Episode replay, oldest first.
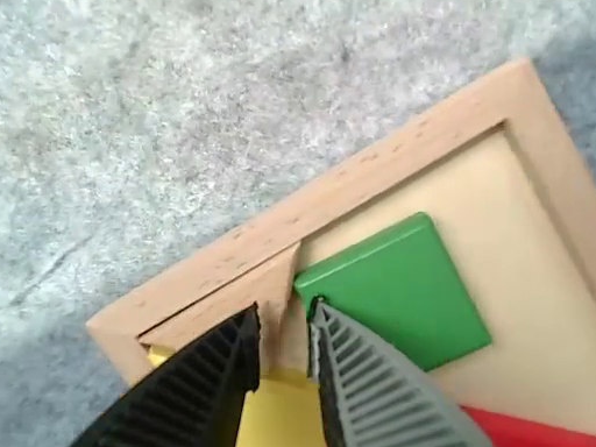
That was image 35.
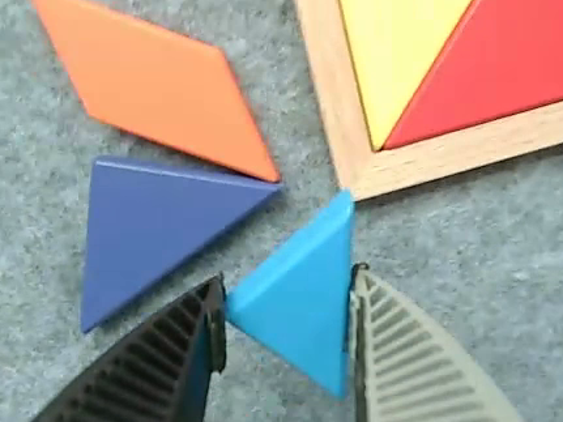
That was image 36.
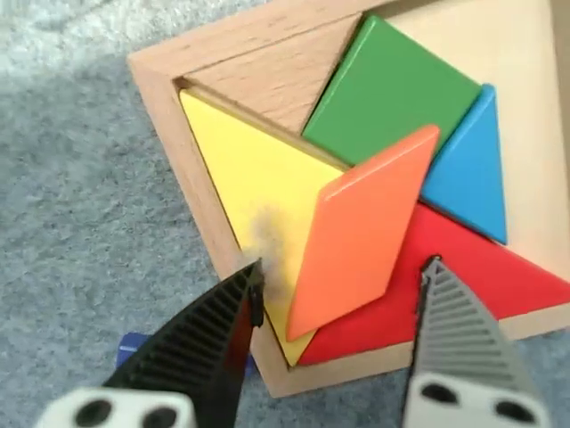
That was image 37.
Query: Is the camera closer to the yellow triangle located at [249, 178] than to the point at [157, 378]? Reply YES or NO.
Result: NO.
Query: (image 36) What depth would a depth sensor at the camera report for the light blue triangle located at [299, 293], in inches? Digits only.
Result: 4.7
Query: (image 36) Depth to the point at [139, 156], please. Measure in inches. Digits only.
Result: 6.0
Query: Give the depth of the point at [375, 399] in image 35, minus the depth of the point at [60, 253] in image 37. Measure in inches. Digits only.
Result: -1.7
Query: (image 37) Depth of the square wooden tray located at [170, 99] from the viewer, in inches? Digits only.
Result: 4.3
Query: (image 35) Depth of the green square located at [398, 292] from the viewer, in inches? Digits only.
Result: 4.8
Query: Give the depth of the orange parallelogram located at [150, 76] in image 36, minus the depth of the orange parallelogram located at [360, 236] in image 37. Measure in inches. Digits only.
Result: 1.0
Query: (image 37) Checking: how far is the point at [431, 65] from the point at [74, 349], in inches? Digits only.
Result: 6.0
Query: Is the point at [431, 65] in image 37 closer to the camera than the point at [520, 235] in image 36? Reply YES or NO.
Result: YES.
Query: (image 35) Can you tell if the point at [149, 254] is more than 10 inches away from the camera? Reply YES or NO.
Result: NO.
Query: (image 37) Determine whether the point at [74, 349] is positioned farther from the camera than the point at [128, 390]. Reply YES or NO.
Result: YES.
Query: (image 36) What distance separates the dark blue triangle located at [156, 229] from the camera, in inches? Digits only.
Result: 5.8
